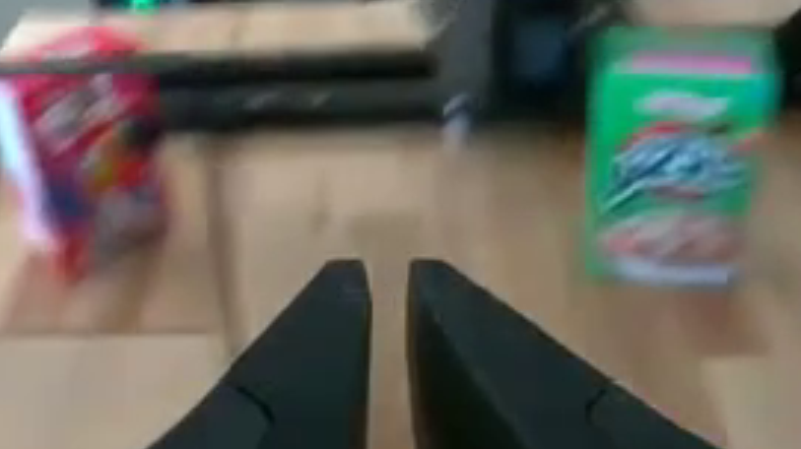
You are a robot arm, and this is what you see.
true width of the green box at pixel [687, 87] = 7.3 cm
